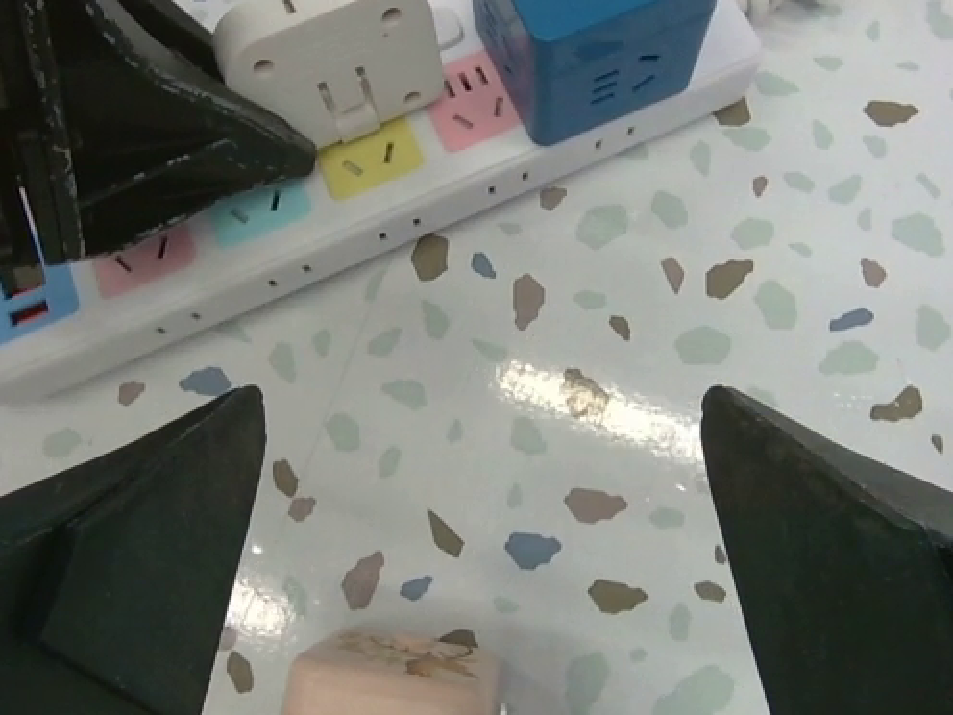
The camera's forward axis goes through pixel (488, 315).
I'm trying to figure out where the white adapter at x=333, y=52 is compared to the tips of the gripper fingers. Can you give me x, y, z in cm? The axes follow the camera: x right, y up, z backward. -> (-4.3, 9.4, -6.9)
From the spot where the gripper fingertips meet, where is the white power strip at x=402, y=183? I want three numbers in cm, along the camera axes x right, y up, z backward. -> (-2.8, 6.3, -11.0)
